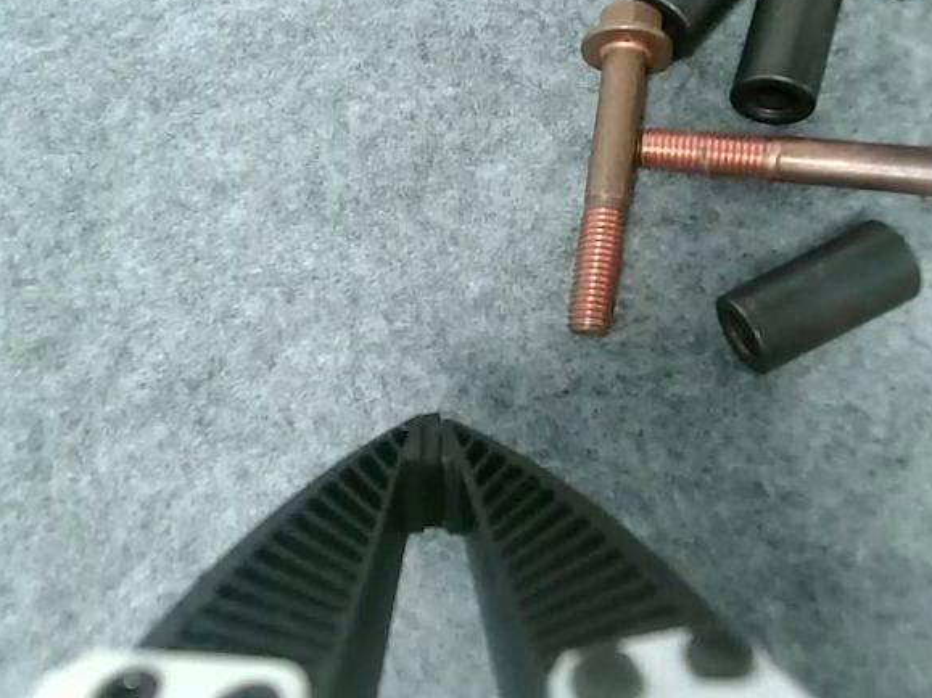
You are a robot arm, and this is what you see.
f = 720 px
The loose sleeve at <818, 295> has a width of 1.7 centimetres.
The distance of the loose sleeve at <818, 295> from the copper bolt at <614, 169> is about 4.9 centimetres.
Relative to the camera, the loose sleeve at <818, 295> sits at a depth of 13.8 centimetres.
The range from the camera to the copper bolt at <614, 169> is 15.9 centimetres.
